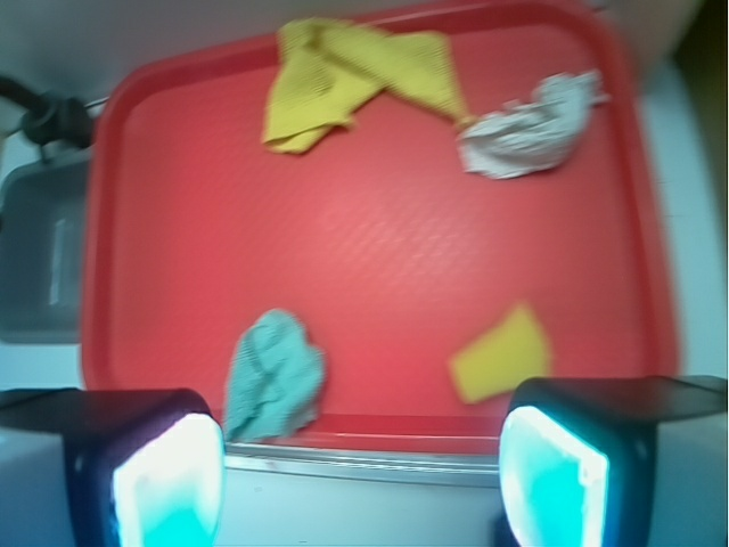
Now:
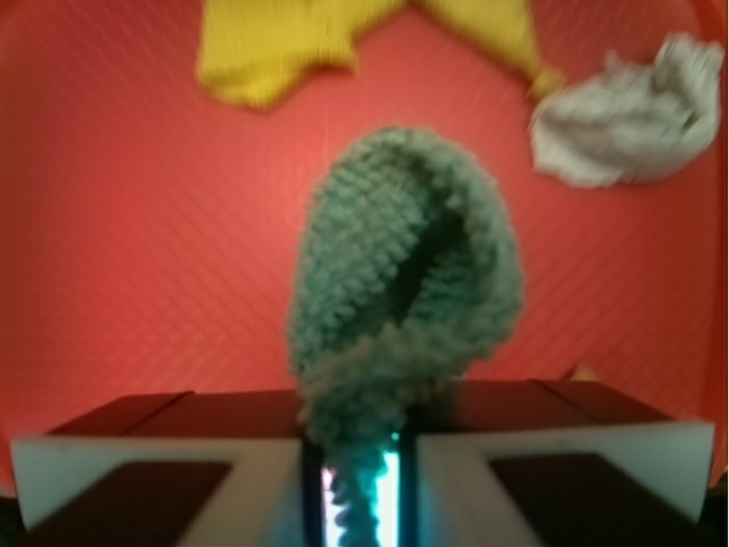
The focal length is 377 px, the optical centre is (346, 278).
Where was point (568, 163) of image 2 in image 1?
[489, 165]
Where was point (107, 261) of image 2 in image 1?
[202, 252]
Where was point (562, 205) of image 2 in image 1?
[489, 193]
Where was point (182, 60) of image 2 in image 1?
[252, 132]
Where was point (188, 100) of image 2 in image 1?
[255, 154]
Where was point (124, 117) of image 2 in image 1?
[218, 166]
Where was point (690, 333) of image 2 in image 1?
[609, 274]
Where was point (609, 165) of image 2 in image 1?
[518, 163]
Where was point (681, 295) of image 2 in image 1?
[594, 246]
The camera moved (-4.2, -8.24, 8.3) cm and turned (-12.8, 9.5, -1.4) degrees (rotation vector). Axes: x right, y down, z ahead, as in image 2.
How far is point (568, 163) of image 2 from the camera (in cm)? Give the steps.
In image 1: (489, 165)
Lens distortion: too large to triangulate
Depth by eye: about 16.8 cm
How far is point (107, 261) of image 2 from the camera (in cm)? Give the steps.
In image 1: (202, 252)
Lens distortion: too large to triangulate
Depth by eye: about 19.0 cm
